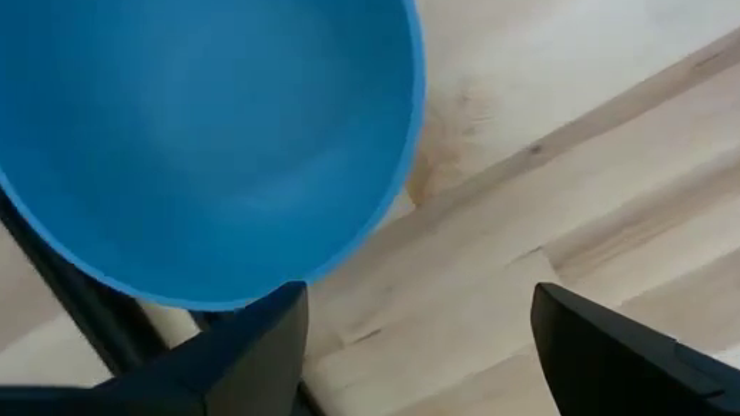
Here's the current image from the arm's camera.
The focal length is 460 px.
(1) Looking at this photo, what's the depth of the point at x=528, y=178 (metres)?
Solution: ~0.208 meters
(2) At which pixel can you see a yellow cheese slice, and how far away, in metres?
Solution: not in view
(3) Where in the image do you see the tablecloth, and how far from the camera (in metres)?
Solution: not in view
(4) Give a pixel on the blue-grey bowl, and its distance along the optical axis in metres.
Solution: x=184, y=124, 0.217 meters
